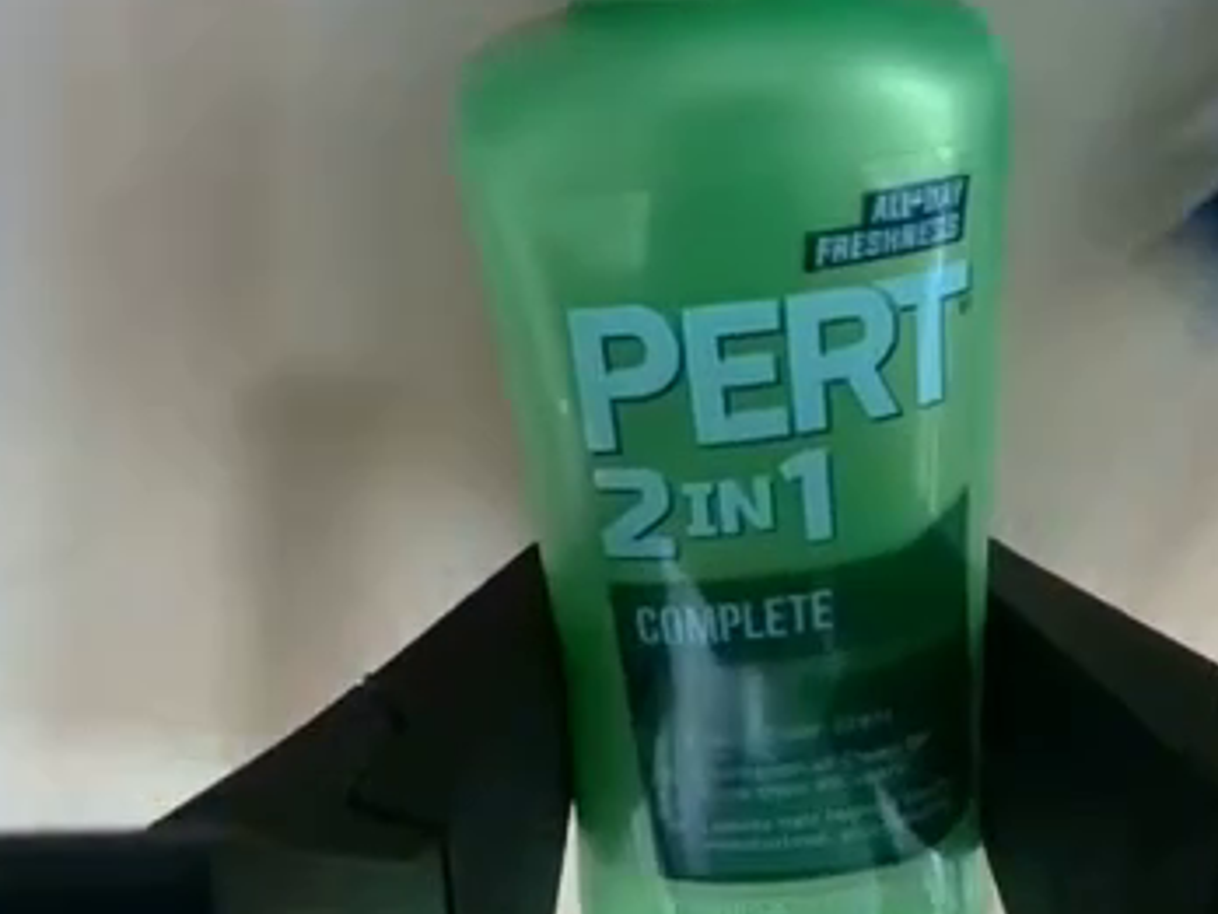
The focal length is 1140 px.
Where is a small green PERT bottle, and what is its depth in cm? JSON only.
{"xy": [729, 134], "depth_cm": 6.7}
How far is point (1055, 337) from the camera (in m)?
0.100
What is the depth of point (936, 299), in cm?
7.3
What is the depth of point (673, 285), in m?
0.070
